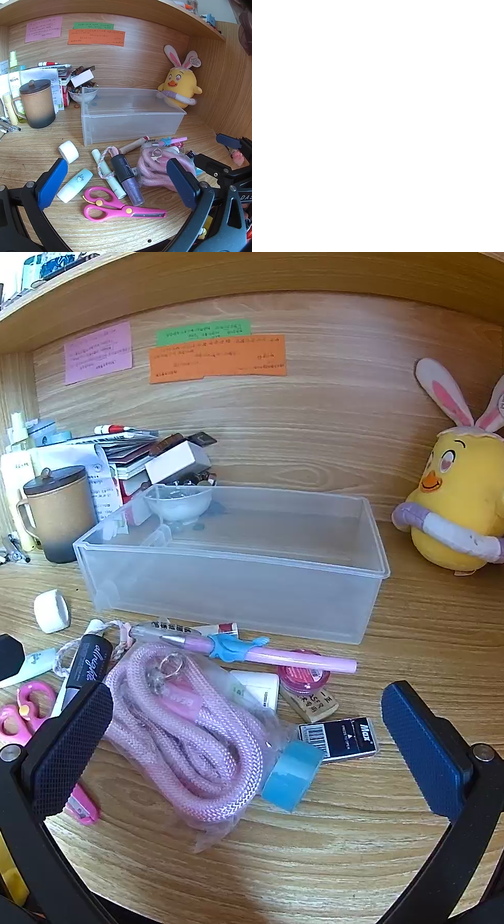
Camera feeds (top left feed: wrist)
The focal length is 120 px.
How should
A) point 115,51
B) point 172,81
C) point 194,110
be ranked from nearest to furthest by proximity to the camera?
point 115,51
point 172,81
point 194,110

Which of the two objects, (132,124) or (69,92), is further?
(69,92)

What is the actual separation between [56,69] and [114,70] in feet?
0.795

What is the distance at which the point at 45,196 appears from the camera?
57mm

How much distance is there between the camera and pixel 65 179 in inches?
6.82

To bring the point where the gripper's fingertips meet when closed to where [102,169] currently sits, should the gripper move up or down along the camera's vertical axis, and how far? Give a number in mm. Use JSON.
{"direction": "down", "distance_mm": 40}

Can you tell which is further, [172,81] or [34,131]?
[172,81]

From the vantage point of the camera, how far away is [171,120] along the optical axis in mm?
287

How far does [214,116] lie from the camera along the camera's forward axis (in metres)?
0.379

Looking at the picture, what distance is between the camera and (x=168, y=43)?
41.4cm

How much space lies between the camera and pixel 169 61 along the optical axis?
470mm

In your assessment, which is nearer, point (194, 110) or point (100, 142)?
point (100, 142)

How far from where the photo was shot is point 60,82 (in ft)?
0.970

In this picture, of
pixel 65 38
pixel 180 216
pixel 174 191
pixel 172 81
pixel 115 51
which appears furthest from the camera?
pixel 172 81

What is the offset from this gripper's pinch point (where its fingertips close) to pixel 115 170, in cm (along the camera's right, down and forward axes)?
(-0.6, 3.6, 4.9)

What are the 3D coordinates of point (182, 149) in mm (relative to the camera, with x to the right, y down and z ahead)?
(141, 57, 266)

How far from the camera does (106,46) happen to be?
368 millimetres

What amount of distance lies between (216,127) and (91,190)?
1.545ft

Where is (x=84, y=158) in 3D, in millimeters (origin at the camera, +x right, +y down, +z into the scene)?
(-80, 65, 219)

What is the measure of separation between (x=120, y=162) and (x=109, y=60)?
1.254 ft

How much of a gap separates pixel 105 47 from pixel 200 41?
1.364ft

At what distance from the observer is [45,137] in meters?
0.242

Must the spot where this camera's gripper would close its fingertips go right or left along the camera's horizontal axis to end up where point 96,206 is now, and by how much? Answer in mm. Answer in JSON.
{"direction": "left", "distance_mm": 30}

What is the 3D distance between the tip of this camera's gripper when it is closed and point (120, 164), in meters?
0.057

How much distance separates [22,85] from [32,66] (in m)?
0.178

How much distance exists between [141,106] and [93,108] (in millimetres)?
167

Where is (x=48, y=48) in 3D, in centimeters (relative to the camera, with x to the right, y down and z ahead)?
(-27.1, -28.2, 29.3)
